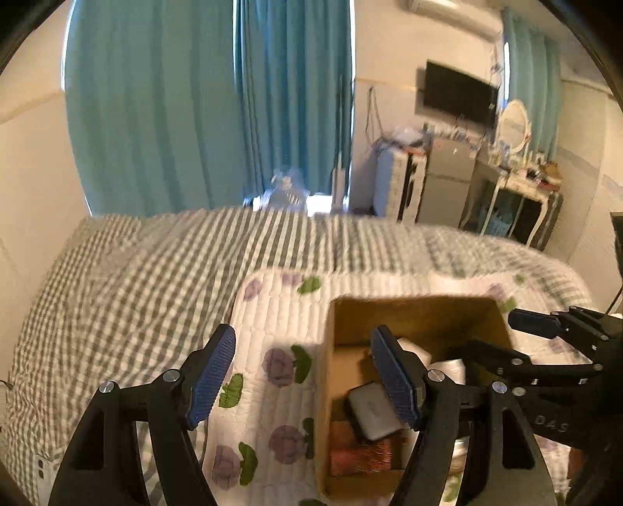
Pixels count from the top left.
> Which object lies further away from the lens, the surface at (410, 440) or the wall-mounted screen @ (460, 93)?
The more distant is the wall-mounted screen @ (460, 93).
> How far from the wall-mounted screen @ (460, 93) is the surface at (219, 290)? Measure in m.
Close to 2.182 m.
> Depth estimate for the grey checked bedspread @ (129, 269), please. Measure in m.
The depth is 0.299 m.
> Relative to the grey flat case @ (372, 409), how far back does the surface at (277, 380) sit? Measure in m.
It's 0.055 m farther away.
> Quick one: depth of the surface at (376, 447)? Measure in m.
I'd estimate 0.202 m.
